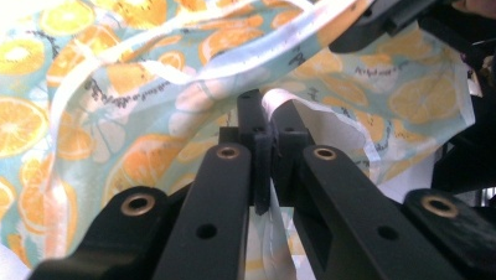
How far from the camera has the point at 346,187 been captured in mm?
61

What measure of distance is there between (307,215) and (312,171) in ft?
0.060

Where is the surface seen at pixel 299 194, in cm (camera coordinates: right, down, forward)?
(1.6, 1.7, 8.2)

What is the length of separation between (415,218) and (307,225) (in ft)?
0.091

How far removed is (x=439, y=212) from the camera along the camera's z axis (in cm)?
5.7

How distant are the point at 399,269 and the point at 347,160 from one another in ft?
0.111

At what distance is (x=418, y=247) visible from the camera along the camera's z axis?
0.150 feet

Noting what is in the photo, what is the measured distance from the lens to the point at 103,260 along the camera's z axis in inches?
1.73

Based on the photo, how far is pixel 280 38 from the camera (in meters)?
0.098

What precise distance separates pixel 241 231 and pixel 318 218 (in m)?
0.031

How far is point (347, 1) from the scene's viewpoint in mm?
99

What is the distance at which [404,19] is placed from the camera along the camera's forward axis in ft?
0.334

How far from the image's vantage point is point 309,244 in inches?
2.91

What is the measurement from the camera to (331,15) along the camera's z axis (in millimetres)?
102

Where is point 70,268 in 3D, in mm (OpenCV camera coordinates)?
(-27, 20, 41)

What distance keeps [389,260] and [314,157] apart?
0.033 metres

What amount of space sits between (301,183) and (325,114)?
58 millimetres

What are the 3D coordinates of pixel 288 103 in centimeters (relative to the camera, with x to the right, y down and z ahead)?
(1.5, -1.3, 9.8)
